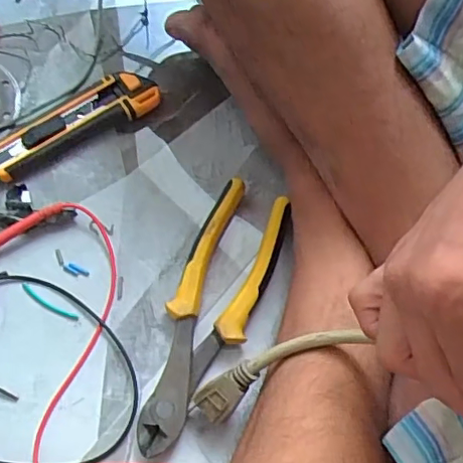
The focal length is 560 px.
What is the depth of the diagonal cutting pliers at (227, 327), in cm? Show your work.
Edge pixels: (243, 185), (139, 449)
Physical size across the view ≈ 19.6 cm
Size in the image = sqrt((243 - 139)^2 + (449 - 185)^2) = 284 px
Distance = focal length * physical size / size in the image = 560 * 19.6 / 284 = 38.6 cm
